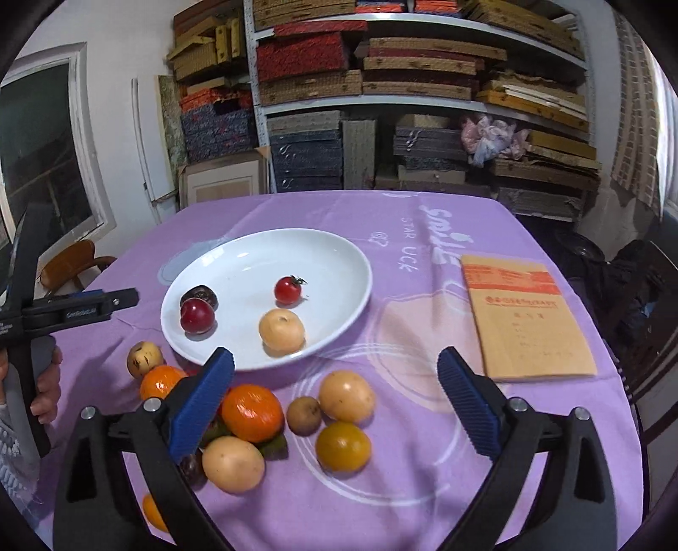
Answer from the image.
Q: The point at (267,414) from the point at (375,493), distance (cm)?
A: roughly 9.8 cm
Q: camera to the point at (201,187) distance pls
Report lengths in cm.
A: Somewhere near 134.7 cm.
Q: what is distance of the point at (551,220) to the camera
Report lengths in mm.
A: Depth: 1023 mm.
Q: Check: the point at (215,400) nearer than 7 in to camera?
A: Yep
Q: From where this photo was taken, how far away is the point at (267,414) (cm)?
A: Maybe 16.3 cm.
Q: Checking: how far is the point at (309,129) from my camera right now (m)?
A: It's roughly 1.193 m from the lens.
